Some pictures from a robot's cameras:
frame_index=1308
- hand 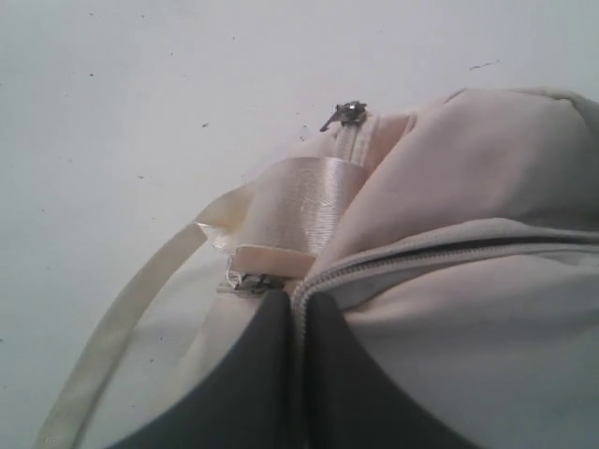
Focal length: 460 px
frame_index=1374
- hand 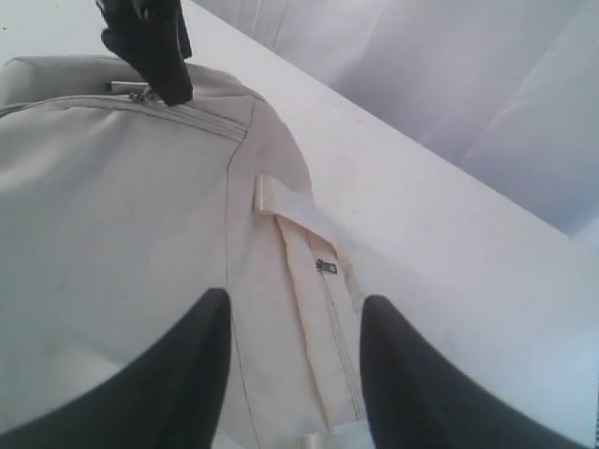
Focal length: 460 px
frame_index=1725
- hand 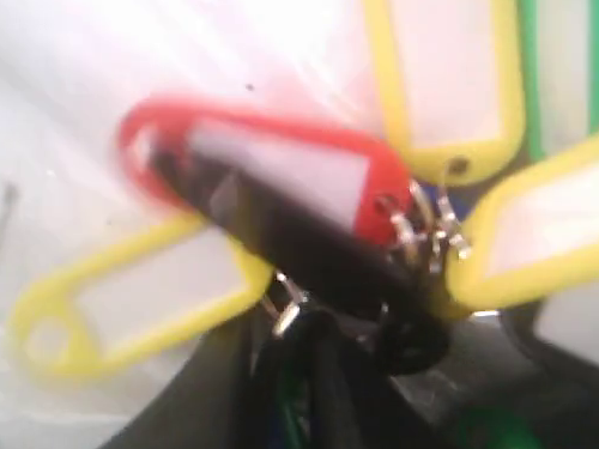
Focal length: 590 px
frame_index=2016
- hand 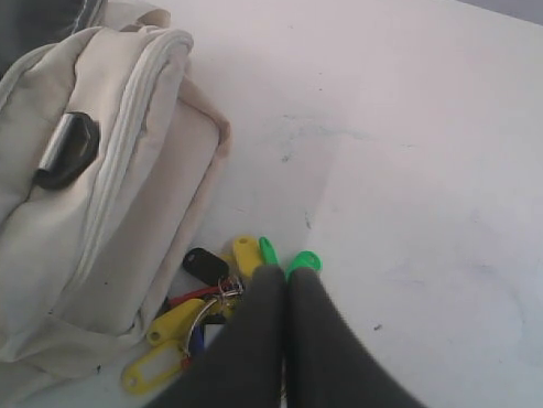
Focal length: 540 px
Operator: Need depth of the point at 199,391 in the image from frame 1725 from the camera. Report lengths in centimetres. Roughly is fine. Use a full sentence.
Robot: The z-distance from the camera to the point at 199,391 in the image from frame 1725 is 9cm.
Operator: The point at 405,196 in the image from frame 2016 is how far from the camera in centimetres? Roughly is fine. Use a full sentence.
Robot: In camera coordinates, the point at 405,196 in the image from frame 2016 has a depth of 49cm.
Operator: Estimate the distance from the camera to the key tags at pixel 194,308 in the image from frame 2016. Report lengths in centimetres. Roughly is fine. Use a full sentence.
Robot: Looking through the camera, the key tags at pixel 194,308 in the image from frame 2016 is about 41cm away.
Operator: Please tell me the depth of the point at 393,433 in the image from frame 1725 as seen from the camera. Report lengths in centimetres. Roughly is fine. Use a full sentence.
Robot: The camera is separated from the point at 393,433 in the image from frame 1725 by 8cm.
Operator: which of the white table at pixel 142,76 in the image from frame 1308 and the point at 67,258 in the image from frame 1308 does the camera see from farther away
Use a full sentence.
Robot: Of the white table at pixel 142,76 in the image from frame 1308 and the point at 67,258 in the image from frame 1308, the one farther from the camera is the white table at pixel 142,76 in the image from frame 1308.
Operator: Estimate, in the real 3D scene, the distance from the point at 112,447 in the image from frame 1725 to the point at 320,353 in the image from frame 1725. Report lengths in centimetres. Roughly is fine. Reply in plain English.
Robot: Straight-line distance, the point at 112,447 in the image from frame 1725 to the point at 320,353 in the image from frame 1725: 4cm.
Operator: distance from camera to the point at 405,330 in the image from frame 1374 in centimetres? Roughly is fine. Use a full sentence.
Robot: The distance between the lens and the point at 405,330 in the image from frame 1374 is 10cm.
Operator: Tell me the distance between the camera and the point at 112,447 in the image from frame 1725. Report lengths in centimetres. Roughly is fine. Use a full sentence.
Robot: The distance between the camera and the point at 112,447 in the image from frame 1725 comes out to 7cm.
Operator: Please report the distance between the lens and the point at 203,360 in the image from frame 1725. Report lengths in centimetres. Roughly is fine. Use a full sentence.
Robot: In camera coordinates, the point at 203,360 in the image from frame 1725 has a depth of 9cm.
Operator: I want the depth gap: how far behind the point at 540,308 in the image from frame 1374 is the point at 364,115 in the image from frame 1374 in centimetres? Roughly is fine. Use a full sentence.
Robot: The depth gap between the point at 540,308 in the image from frame 1374 and the farther point at 364,115 in the image from frame 1374 is 15cm.
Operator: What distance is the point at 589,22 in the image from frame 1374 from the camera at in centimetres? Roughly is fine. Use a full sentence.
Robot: The z-distance from the camera to the point at 589,22 in the image from frame 1374 is 61cm.
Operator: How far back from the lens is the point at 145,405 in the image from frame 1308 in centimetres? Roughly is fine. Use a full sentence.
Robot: The point at 145,405 in the image from frame 1308 is at a depth of 25cm.
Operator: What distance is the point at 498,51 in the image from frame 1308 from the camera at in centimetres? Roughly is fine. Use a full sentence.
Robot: The estimated depth of the point at 498,51 in the image from frame 1308 from the camera is 44cm.
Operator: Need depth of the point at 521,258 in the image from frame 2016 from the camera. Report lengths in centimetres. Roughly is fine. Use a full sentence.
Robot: The point at 521,258 in the image from frame 2016 is at a depth of 46cm.
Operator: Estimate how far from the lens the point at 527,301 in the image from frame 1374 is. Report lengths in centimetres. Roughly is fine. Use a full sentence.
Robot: Looking through the camera, the point at 527,301 in the image from frame 1374 is about 61cm away.
